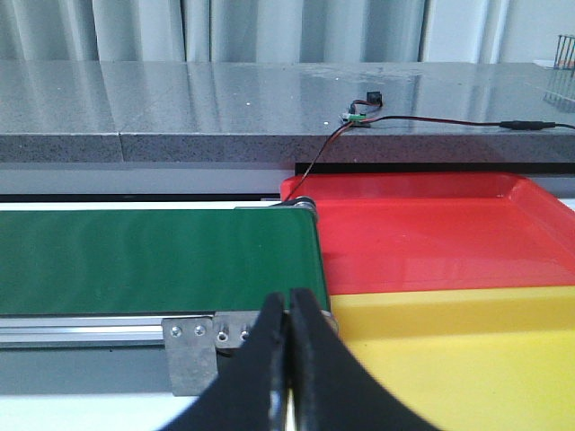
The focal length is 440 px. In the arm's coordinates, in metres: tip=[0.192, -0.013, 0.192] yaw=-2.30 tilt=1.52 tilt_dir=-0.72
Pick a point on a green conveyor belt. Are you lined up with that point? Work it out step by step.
Green conveyor belt: at (102, 260)
Where the gripper would land if lowered vertically: below the image
Error right in the image ≈ -0.148 m
Error up in the image ≈ 0.202 m
Image right, in the arm's axes = (cos(yaw), sin(yaw)) = (cos(-2.30), sin(-2.30)) = (-0.666, -0.746)
Image up, in the arm's axes = (-sin(yaw), cos(yaw)) = (0.746, -0.666)
Move = error right × image right + error up × image up = -0.148 × (-0.666, -0.746) + 0.202 × (0.746, -0.666) = (0.249, -0.024) m
Target = tip + move = (0.192, -0.013) + (0.249, -0.024) = (0.441, -0.037) m
Distance to move = √(0.249² + (-0.024)²) = 0.250 m
Lined up (within 0.02 m)? 0.250 ≥ 0.02, so no
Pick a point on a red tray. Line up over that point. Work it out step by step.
Red tray: at (398, 233)
Where the gripper would land if lowered vertically: below the image
Error right in the image ≈ 0.121 m
Error up in the image ≈ 0.370 m
Image right, in the arm's axes = (cos(yaw), sin(yaw)) = (cos(-2.30), sin(-2.30)) = (-0.666, -0.746)
Image up, in the arm's axes = (-sin(yaw), cos(yaw)) = (0.746, -0.666)
Move = error right × image right + error up × image up = 0.121 × (-0.666, -0.746) + 0.370 × (0.746, -0.666) = (0.195, -0.337) m
Target = tip + move = (0.192, -0.013) + (0.195, -0.337) = (0.387, -0.350) m
Distance to move = √(0.195² + (-0.337)²) = 0.389 m
Lined up before the move (within 0.02 m)? 0.389 ≥ 0.02, so no
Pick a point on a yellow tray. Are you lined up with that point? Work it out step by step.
Yellow tray: at (482, 358)
Where the gripper would land if lowered vertically: below the image
Error right in the image ≈ 0.142 m
Error up in the image ≈ 0.175 m
Image right, in the arm's axes = (cos(yaw), sin(yaw)) = (cos(-2.30), sin(-2.30)) = (-0.666, -0.746)
Image up, in the arm's axes = (-sin(yaw), cos(yaw)) = (0.746, -0.666)
Move = error right × image right + error up × image up = 0.142 × (-0.666, -0.746) + 0.175 × (0.746, -0.666) = (0.036, -0.222) m
Target = tip + move = (0.192, -0.013) + (0.036, -0.222) = (0.228, -0.235) m
Distance to move = √(0.036² + (-0.222)²) = 0.225 m
Lined up (within 0.02 m)? 0.225 ≥ 0.02, so no
